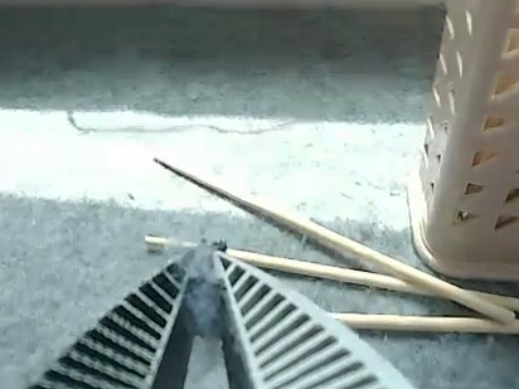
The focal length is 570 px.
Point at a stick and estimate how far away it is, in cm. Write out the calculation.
Position in the image: (331, 239)
Edge pixels: (155, 162), (511, 320)
Size in pixels = √((511 - 155)² + (320 - 162)²) = 389 px
Physical size ≈ 18.8 cm
Distance = focal length × physical size / size in pixels = 570 × 18.8 / 389 = 27.5 cm
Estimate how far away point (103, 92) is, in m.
0.37
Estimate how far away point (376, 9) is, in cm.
44.1
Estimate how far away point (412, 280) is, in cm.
23.7
